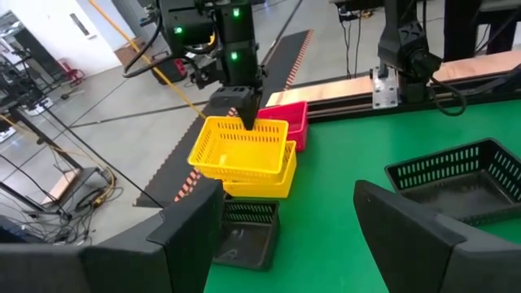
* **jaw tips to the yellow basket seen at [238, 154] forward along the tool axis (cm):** 38
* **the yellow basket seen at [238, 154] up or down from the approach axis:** down
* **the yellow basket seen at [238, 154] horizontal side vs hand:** left
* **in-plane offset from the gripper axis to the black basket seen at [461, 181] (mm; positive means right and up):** (+293, -128)
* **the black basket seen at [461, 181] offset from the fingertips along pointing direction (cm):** 26
